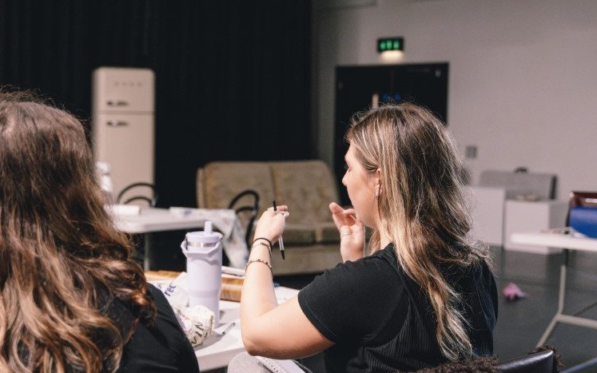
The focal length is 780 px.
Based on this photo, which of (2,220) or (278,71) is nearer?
(2,220)

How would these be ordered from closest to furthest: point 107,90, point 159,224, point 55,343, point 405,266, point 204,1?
1. point 55,343
2. point 405,266
3. point 159,224
4. point 107,90
5. point 204,1

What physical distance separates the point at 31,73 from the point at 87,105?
2.19 feet

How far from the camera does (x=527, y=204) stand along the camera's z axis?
26.5 feet

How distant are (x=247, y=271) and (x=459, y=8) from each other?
7949mm

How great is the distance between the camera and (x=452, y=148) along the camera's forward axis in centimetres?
167

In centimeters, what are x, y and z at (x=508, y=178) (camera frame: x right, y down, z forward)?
(230, -9, 872)

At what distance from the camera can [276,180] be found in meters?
7.47

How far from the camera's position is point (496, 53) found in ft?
29.1

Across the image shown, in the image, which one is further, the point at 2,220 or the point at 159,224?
the point at 159,224

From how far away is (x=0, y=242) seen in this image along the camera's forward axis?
3.40 ft

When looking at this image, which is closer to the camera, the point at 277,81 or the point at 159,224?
the point at 159,224

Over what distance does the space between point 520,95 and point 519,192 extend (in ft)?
3.55

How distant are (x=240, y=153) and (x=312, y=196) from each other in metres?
2.22

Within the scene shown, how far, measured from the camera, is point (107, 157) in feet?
24.5

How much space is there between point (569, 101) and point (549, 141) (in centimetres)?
48

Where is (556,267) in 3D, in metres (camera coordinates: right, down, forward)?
(2.33, 0.74, 7.23)

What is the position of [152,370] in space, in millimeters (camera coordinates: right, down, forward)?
(-206, 259, 1101)

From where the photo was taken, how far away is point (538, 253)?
8.03m

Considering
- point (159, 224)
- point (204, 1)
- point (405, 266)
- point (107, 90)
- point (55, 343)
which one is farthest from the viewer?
point (204, 1)

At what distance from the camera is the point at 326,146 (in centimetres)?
1034

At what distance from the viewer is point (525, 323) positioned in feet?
16.3

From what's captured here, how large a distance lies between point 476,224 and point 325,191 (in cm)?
579
